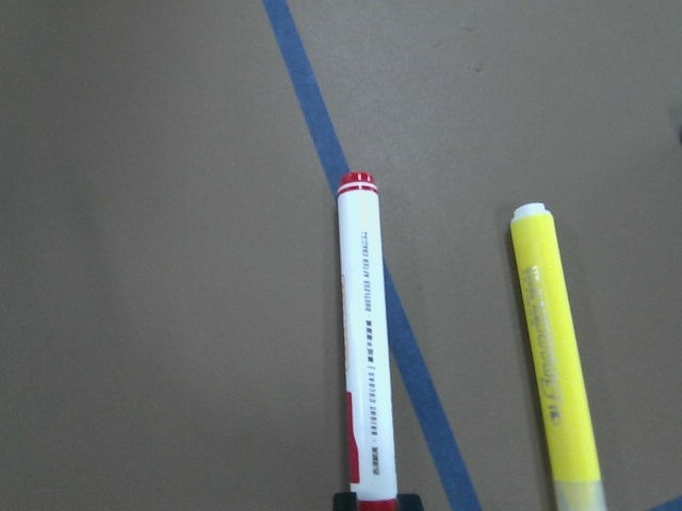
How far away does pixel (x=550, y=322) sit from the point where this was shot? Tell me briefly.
Estimated at 176 mm.

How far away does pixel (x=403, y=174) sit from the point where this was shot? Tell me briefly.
Estimated at 203 mm.

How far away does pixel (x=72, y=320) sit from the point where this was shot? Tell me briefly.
Estimated at 182 mm.

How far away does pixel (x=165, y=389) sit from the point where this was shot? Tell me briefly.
Estimated at 177 mm.

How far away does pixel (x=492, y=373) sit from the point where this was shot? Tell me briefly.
Estimated at 183 mm.

